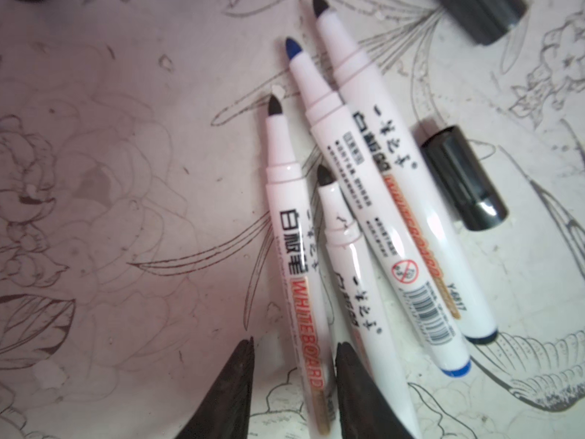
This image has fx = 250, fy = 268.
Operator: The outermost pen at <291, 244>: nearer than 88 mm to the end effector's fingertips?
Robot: yes
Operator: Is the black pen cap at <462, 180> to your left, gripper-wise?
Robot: no
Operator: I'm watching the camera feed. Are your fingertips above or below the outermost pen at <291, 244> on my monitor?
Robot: below
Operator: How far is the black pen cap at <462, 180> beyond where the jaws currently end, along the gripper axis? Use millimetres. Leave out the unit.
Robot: 17
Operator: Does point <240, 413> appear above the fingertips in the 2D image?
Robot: no
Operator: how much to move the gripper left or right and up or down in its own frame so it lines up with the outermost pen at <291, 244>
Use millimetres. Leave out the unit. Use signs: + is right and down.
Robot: [-2, -42]
